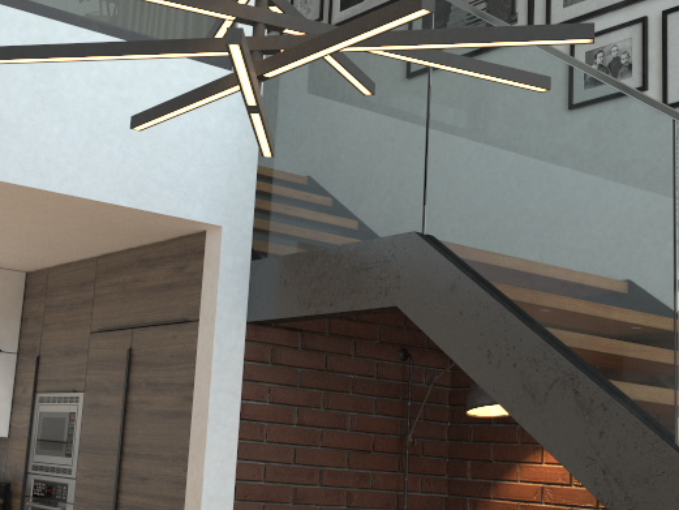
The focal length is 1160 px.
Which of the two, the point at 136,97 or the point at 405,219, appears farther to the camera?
the point at 136,97

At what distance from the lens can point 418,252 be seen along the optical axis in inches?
165

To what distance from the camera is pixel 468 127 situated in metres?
4.15

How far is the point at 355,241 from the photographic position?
14.9 ft

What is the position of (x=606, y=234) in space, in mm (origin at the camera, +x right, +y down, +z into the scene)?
(802, -65, 3602)

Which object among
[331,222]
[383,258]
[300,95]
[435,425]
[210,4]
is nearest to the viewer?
[210,4]

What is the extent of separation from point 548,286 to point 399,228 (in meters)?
0.77

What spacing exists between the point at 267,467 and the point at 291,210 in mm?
1103

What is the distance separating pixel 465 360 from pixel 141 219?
169cm

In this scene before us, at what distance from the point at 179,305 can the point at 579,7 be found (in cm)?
227

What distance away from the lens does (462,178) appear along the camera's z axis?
4133mm

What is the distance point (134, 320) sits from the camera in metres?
5.44

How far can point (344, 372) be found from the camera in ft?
17.4

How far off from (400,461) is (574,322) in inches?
78.4

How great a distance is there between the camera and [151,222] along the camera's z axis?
495 centimetres

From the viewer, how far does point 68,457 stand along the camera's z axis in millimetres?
5768

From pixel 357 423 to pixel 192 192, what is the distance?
4.32 feet

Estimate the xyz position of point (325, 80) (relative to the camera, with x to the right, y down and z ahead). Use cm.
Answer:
(-6, -74, 488)

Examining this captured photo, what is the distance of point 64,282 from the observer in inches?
241

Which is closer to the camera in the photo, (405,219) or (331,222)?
(405,219)

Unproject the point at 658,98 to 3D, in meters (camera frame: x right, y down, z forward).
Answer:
(1.33, -0.66, 4.98)

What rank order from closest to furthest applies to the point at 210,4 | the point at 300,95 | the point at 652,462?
the point at 210,4
the point at 652,462
the point at 300,95

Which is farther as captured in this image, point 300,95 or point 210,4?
point 300,95
